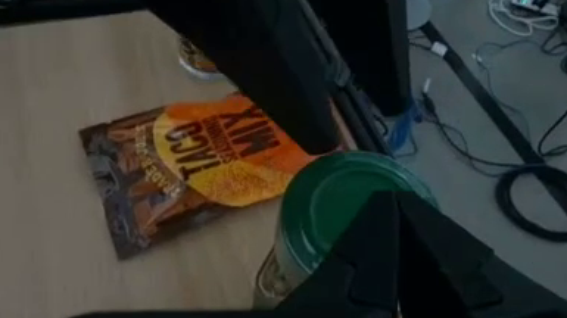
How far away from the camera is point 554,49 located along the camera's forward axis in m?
1.875

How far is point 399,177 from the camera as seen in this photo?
133 mm

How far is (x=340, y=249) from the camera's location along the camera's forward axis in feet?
0.247

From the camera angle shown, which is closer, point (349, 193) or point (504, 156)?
point (349, 193)

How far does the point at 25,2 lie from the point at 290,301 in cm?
55.4

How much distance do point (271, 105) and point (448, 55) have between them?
180.8 centimetres

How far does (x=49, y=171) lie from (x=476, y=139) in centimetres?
149.0

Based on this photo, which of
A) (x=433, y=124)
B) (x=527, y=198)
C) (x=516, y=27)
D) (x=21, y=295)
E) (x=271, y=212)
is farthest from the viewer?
(x=516, y=27)

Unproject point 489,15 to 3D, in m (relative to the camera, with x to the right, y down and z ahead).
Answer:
(0.901, -0.628, 1.969)

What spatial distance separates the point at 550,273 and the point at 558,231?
0.483ft

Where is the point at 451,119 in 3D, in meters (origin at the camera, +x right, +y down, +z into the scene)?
(0.573, -0.132, 1.574)

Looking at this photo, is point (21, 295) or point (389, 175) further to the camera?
point (21, 295)

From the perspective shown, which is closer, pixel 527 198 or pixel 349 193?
pixel 349 193

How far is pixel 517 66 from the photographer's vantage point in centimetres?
177.9

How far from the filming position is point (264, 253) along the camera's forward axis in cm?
23.3

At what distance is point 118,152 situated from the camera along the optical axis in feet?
0.833

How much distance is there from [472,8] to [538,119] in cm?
65.7

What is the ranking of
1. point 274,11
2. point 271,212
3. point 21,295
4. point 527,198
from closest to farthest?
point 274,11, point 21,295, point 271,212, point 527,198

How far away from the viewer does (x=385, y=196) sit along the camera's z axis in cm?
9.9

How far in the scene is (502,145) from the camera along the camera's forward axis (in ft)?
5.002

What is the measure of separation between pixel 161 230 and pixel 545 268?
4.374ft

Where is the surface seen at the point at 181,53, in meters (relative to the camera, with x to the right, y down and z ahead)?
(-0.060, -0.063, 0.294)

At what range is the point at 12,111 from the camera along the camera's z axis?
26.9 centimetres
